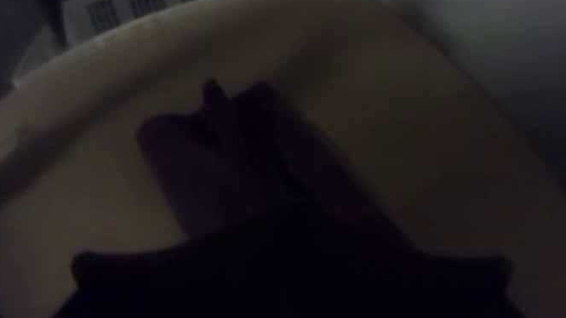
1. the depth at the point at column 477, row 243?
It's roughly 18.5 cm from the lens.
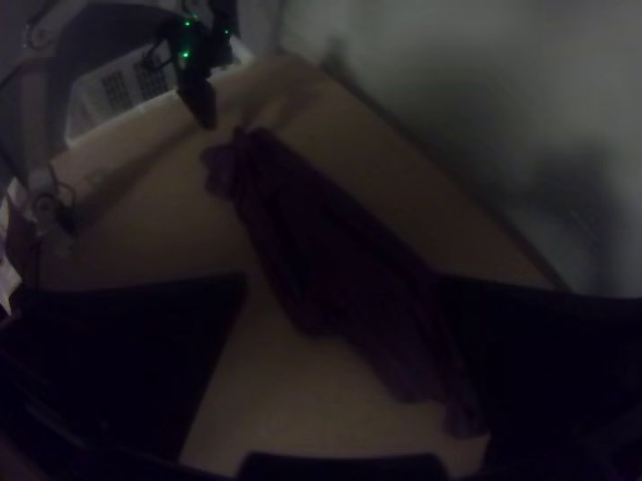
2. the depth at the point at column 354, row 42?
It's roughly 69.8 cm from the lens.
